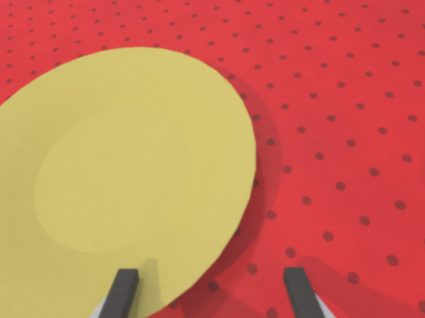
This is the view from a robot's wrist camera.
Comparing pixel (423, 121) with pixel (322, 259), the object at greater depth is pixel (423, 121).
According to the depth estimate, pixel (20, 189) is 16.1 centimeters from the camera.
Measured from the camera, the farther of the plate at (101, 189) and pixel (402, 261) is the plate at (101, 189).
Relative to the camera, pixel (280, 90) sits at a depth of 18.3 centimeters.
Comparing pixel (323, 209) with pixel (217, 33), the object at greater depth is pixel (217, 33).
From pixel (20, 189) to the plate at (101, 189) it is 5.0 centimeters.
